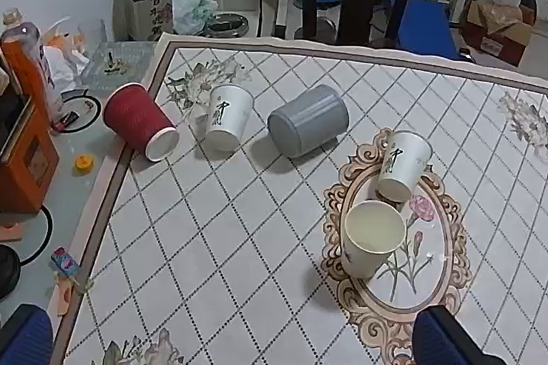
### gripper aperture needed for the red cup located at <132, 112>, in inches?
2.9 inches

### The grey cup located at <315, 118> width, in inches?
3.1 inches

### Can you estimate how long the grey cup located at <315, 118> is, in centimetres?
12.3 centimetres

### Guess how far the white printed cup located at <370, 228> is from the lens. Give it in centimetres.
49.7 centimetres

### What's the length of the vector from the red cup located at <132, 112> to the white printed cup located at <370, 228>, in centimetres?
38.6 centimetres

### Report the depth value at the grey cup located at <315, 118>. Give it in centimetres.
63.6 centimetres

